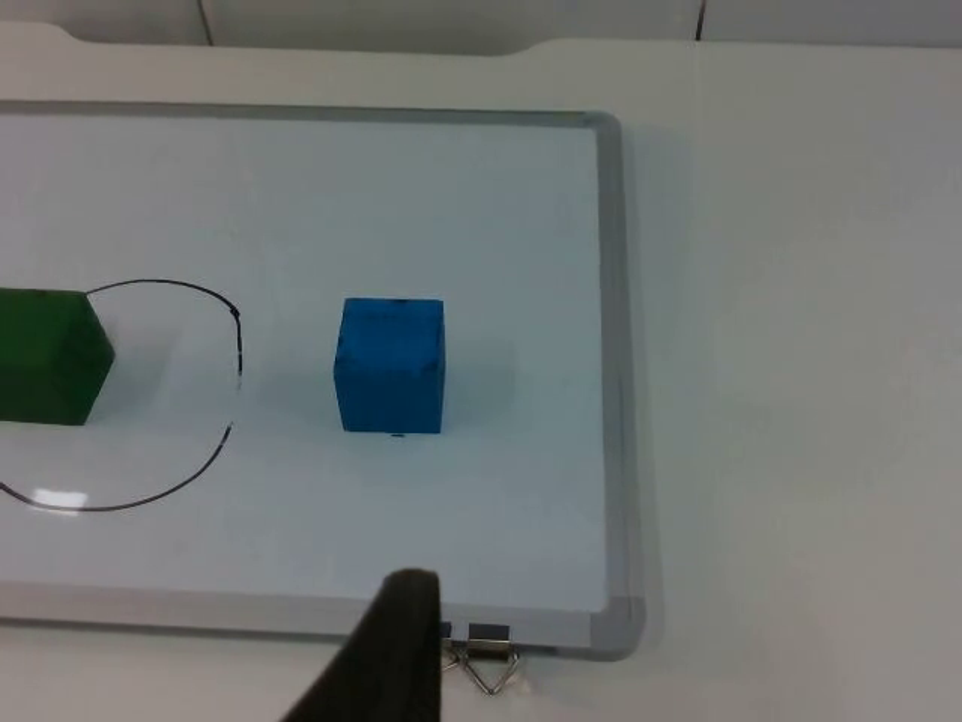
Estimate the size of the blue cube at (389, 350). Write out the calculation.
True size ≈ 6.7 cm
Edge pixels: (387, 432), (391, 299)
Size in the image = √((391 − 387)² + (432 − 299)²) = 133 px
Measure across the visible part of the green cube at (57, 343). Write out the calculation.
True size ≈ 6.8 cm
Edge pixels: (57, 291), (57, 423)
Size in the image = 423 − 291 = 132 px
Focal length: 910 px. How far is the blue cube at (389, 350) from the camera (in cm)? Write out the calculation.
Distance from the camera = focal length × true size ÷ size in the image = 910 × 6.7 ÷ 133 = 45.8 cm
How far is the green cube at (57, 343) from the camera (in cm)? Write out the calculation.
Distance from the camera = focal length × true size ÷ size in the image = 910 × 6.8 ÷ 132 = 46.9 cm
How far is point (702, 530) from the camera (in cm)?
43.3
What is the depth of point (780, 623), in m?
0.402
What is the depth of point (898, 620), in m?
0.401
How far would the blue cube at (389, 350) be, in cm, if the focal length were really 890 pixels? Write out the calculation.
Distance from the camera = focal length × true size ÷ size in the image = 890 × 6.7 ÷ 133 = 44.8 cm
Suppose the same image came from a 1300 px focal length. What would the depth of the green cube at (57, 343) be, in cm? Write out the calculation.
Distance from the camera = focal length × true size ÷ size in the image = 1300 × 6.8 ÷ 132 = 67.0 cm
